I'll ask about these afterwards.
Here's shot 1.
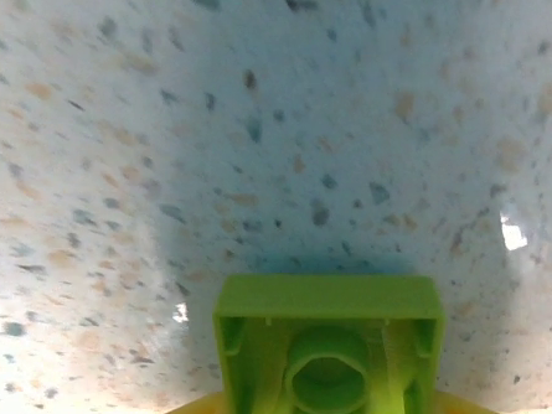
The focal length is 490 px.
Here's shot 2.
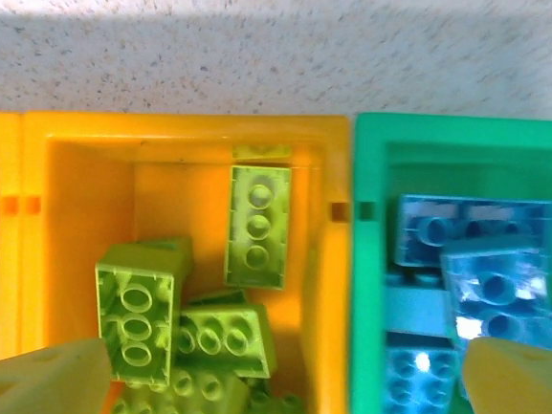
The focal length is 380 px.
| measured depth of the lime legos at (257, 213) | 0.20 meters |
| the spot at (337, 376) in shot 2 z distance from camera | 0.13 meters |
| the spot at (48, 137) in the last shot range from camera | 0.14 meters |
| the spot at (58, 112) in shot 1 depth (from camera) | 0.08 meters |
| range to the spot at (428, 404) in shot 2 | 0.17 meters |
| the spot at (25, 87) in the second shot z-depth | 0.22 meters |
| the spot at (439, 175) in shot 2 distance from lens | 0.20 meters |
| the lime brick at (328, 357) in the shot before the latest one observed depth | 0.08 meters |
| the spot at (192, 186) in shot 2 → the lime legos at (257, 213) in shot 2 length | 0.04 meters |
